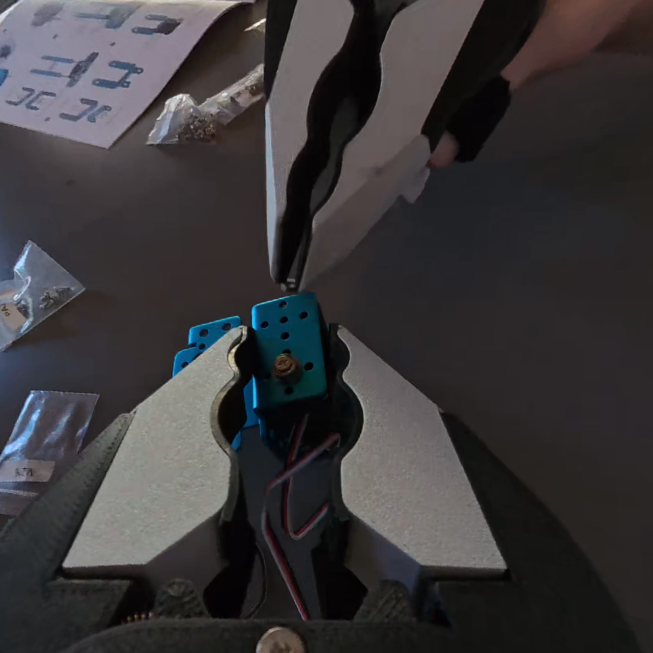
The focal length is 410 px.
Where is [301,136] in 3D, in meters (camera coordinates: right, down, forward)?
(-0.010, -0.065, 0.153)

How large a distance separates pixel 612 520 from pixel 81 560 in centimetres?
16.1

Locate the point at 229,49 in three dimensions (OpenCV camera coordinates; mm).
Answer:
(-85, -229, 366)

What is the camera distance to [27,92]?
387 mm

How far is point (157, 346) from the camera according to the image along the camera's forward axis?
8.18 inches

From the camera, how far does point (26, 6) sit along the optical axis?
463 millimetres

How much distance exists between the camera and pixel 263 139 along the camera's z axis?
29.2 centimetres

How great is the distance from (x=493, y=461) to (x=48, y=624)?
0.261ft

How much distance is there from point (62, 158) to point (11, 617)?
0.360 metres

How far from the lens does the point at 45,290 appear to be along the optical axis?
233 mm

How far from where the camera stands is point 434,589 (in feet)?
0.193

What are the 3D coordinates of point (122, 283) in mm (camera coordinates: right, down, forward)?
(-122, -24, 236)

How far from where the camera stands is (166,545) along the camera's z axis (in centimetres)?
6.1

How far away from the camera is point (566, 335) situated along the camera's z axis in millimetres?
182

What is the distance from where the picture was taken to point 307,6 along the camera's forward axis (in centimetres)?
15.5
